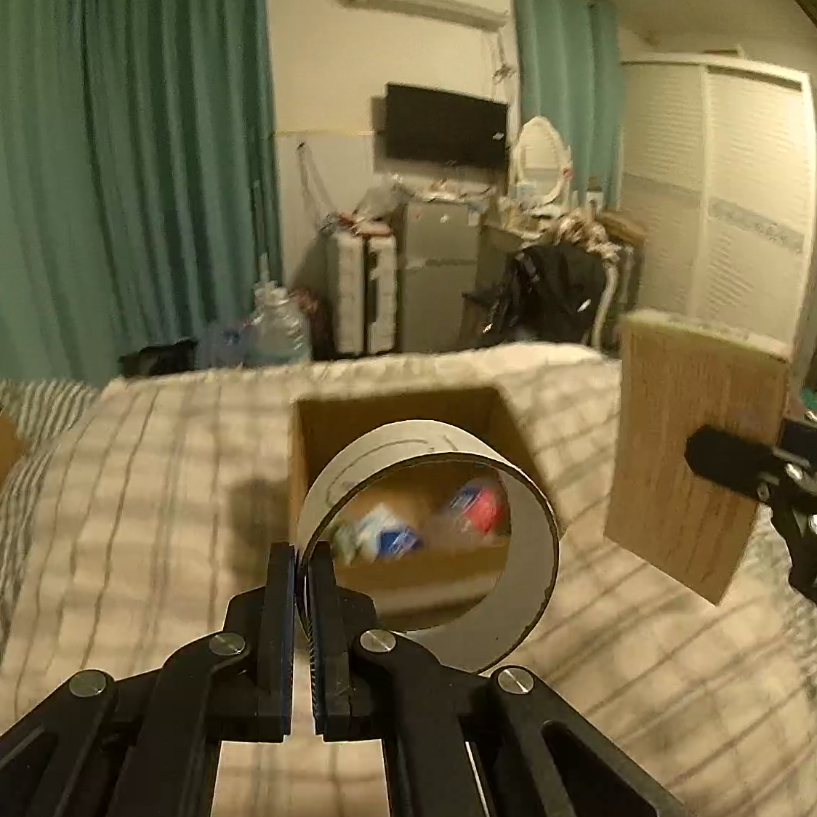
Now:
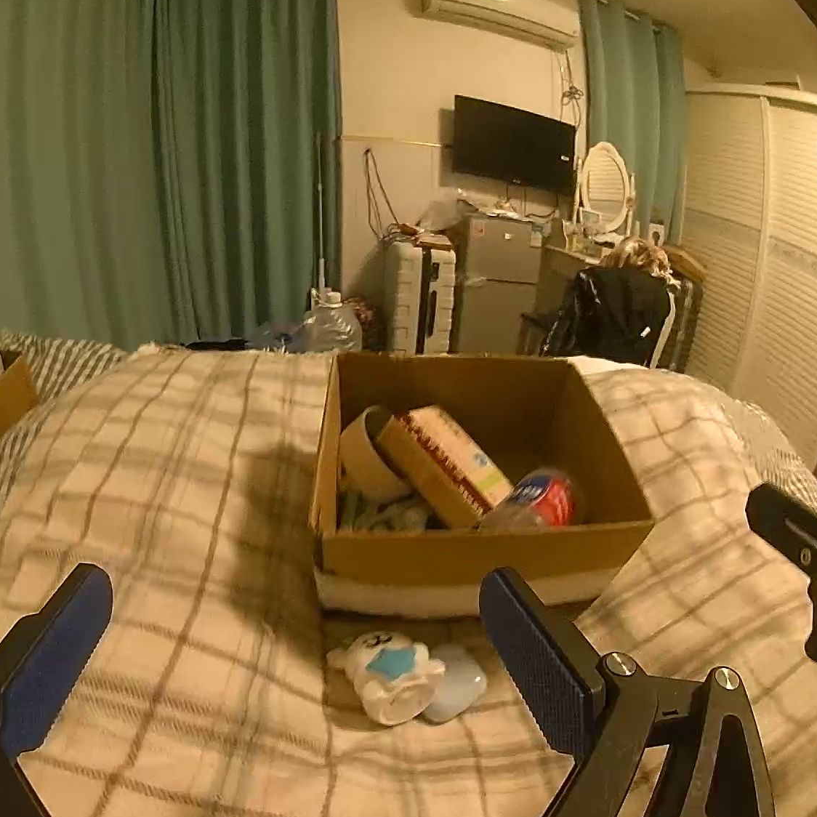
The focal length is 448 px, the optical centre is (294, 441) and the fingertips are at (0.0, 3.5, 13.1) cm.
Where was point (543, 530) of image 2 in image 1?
[472, 543]
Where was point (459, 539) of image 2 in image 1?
[406, 557]
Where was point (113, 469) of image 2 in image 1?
[120, 518]
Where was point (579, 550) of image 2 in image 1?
[503, 553]
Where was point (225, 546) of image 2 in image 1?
[223, 575]
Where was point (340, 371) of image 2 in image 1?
[298, 413]
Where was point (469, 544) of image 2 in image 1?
[414, 560]
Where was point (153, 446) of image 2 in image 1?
[148, 491]
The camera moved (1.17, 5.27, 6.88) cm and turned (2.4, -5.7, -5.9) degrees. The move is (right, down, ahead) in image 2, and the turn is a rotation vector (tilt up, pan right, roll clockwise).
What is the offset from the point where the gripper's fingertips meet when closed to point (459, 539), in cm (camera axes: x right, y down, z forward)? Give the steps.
Same point in image 1: (406, 557)
Lens distortion: small
Corrected for the turn = (406, 557) rotated by (-2.4, 5.7, 5.9) degrees = (442, 595)
Parallax in y = 595 - 539 = 56 px
Pixels from centre = 595 - 441 = 154 px
Depth = (focal length · move down - pixels from centre · move ahead) / parallax = (448 · 5.27 - 154 · 6.88) / 56 = (2360.96 - 1059.52) / 56 = 1301.44 / 56 = 23.2 cm
Right of the camera ≈ 9.1 cm
Down from the camera ≈ 5.4 cm
Offset = (right, down, depth) - fingertips = (9.1, 5.4, 23.2) - (0.0, 3.5, 13.1) = (9.1, 1.9, 10.1) cm
Between the fingers? no
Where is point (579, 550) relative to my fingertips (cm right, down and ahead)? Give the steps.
Same point in image 1: (503, 553)
Lens distortion: large, but it mostly cancels out here
Corrected for the turn = (503, 553) rotated by (-2.4, 5.7, 5.9) degrees = (548, 604)
Parallax in y = 604 - 550 = 54 px
Pixels from centre = 604 - 441 = 163 px
Depth = (focal length · move down - pixels from centre · move ahead) / parallax = (448 · 5.27 - 163 · 6.88) / 54 = (2360.96 - 1121.44) / 54 = 1239.52 / 54 = 23.0 cm
Right of the camera ≈ 17.6 cm
Down from the camera ≈ 6.7 cm
Offset = (right, down, depth) - fingertips = (17.6, 6.7, 23.0) - (0.0, 3.5, 13.1) = (17.6, 3.2, 9.9) cm
Between the fingers? no
